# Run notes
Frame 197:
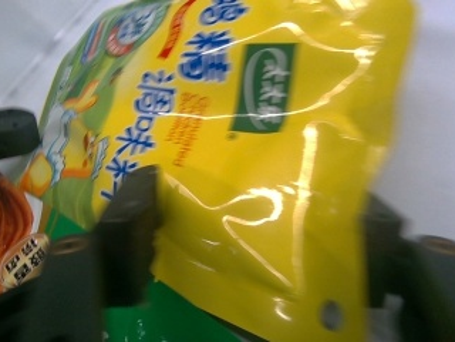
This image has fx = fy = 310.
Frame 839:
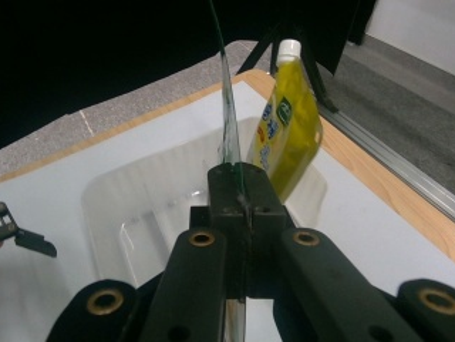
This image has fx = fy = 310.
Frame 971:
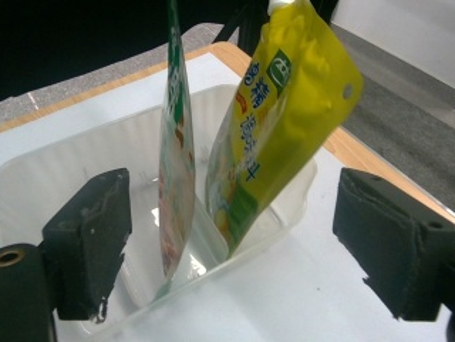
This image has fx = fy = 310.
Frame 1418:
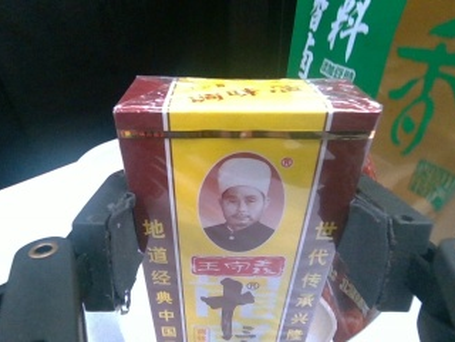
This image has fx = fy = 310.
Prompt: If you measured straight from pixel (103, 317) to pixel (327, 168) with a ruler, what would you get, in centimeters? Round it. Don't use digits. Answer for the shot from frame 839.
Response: Forty-three centimetres

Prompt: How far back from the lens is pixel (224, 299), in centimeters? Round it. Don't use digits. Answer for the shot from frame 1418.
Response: Eleven centimetres

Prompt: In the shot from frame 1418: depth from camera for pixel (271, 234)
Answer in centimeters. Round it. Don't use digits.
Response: Nine centimetres

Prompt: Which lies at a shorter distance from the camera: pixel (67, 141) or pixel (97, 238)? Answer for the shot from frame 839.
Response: Pixel (97, 238)

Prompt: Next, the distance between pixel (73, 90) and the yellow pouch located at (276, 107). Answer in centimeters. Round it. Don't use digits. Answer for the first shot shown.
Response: Twelve centimetres

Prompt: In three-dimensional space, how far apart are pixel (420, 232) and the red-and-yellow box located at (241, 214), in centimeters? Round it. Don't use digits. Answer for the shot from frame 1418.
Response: Four centimetres

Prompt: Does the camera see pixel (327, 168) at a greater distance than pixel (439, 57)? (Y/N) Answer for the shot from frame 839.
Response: N

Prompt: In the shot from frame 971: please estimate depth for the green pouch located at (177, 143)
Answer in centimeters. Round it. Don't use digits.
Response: Sixteen centimetres

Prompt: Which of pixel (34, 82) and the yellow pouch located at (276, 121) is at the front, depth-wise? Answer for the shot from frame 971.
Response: The yellow pouch located at (276, 121)

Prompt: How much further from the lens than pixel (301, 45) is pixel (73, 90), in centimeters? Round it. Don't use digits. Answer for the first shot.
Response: Seven centimetres

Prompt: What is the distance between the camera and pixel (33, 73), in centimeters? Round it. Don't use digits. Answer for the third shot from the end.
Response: One hundred eight centimetres

